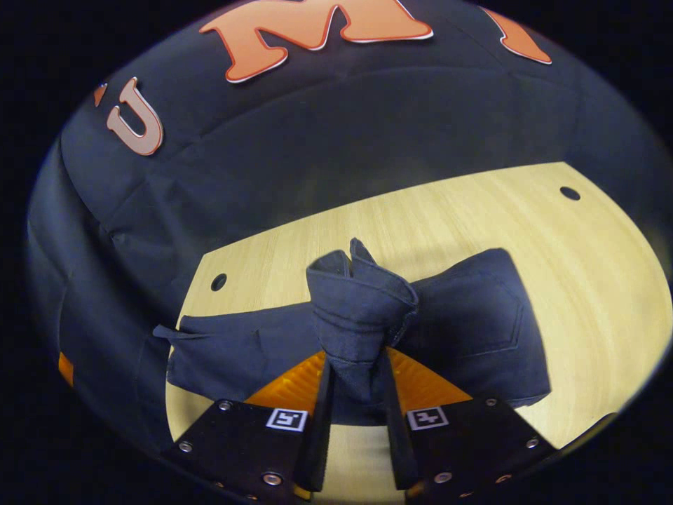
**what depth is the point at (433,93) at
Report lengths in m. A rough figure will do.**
roughly 0.28 meters

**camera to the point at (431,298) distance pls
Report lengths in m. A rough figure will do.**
roughly 0.25 meters

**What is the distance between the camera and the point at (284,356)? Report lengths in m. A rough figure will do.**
roughly 0.29 meters

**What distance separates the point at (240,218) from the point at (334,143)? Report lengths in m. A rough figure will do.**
roughly 0.35 meters

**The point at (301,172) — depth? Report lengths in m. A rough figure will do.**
roughly 0.45 meters

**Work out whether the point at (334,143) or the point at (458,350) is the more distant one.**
the point at (334,143)

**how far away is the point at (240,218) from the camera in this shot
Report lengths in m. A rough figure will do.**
roughly 0.58 meters

